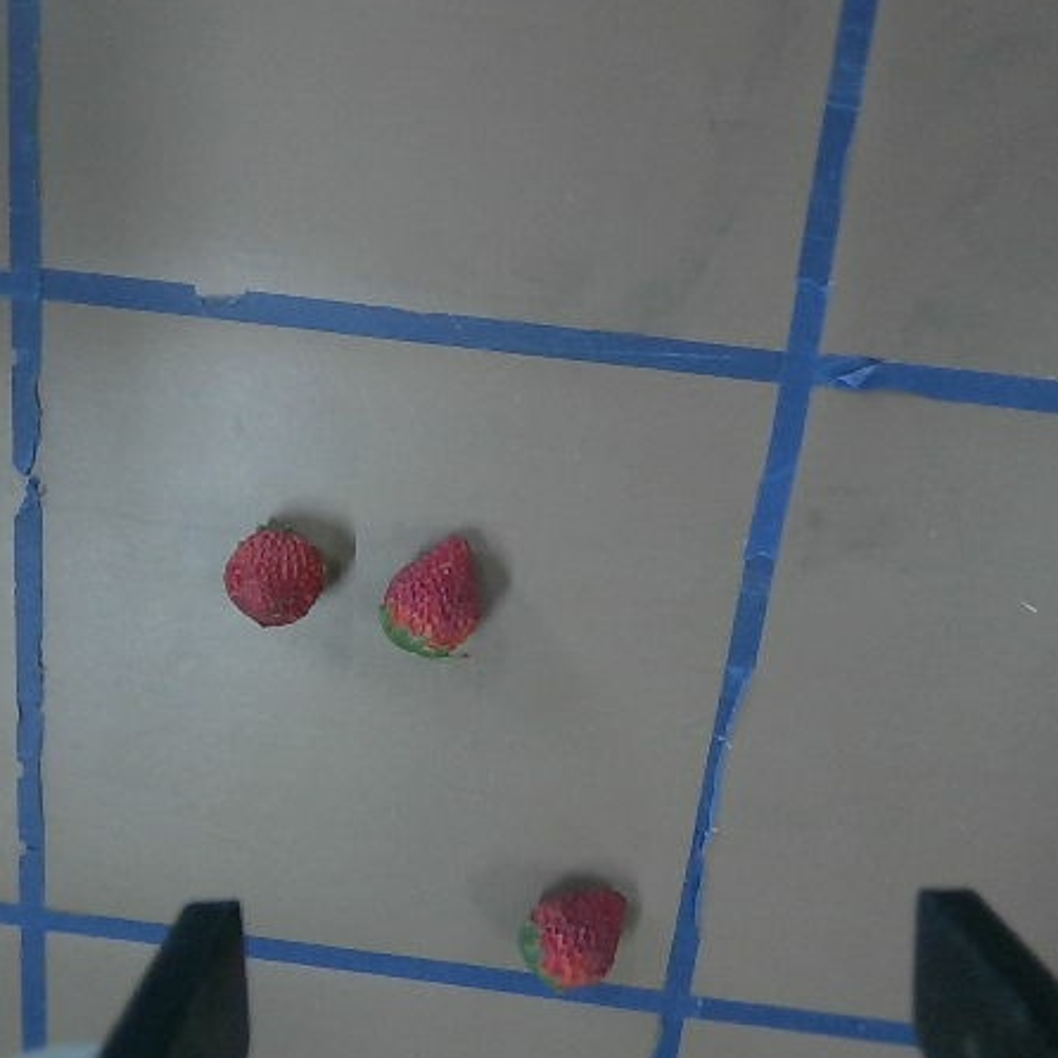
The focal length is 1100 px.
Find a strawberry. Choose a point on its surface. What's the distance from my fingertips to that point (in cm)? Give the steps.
Where the fingertips would meet: at (573, 922), depth ~ 16.0 cm
Strawberry: at (430, 610), depth ~ 34.0 cm
Ahead = object depth - fingertip depth = 34.0 - 16.0 = 18.0 cm
Right of the fingertips ~ -3.1 cm
Down from the fingertips ~ -3.1 cm
Distance = sqrt(ahead**2 + right**2 + down**2) = sqrt(18.0**2 + (-3.1)**2 + (-3.1)**2) = 18.5 cm
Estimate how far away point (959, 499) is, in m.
0.346
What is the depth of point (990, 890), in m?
0.386
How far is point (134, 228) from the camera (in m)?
0.339
